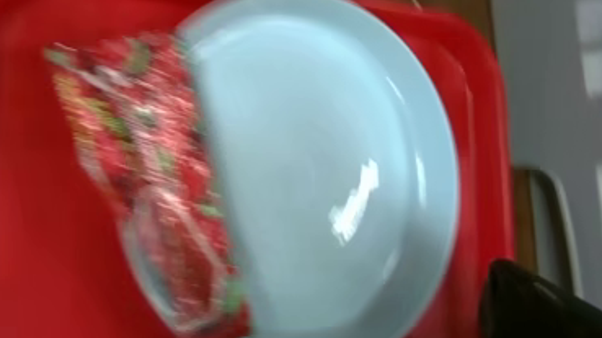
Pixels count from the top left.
In the gripper's own frame, what's the up/down move from the current aim to the red serving tray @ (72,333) in centimetres? -> Down 11.4 cm
how much further forward from the gripper tips to the red serving tray
I need it in centimetres. -> 8.5 cm
Say whether the arm needs to shift left or right to align with the red serving tray. -> Left
